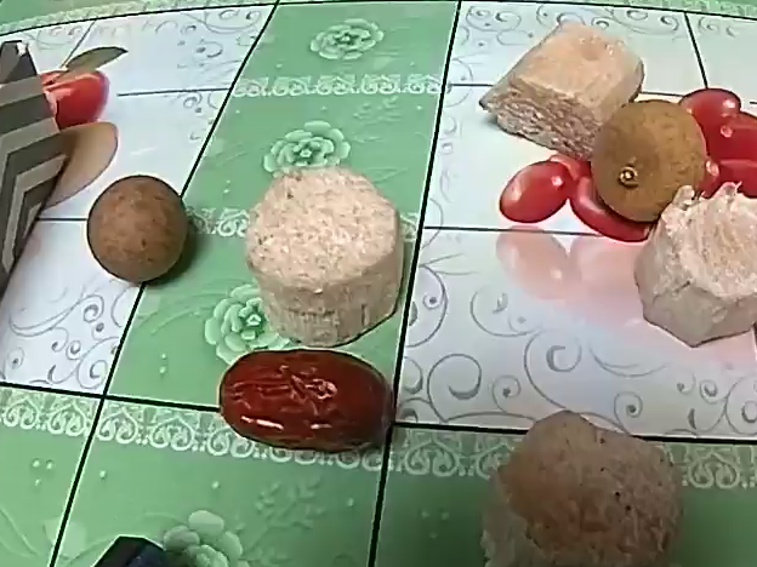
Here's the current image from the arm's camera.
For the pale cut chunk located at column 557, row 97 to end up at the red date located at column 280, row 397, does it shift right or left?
Left
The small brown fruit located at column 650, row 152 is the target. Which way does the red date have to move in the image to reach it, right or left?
Right
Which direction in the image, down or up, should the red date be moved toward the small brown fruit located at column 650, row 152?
Up
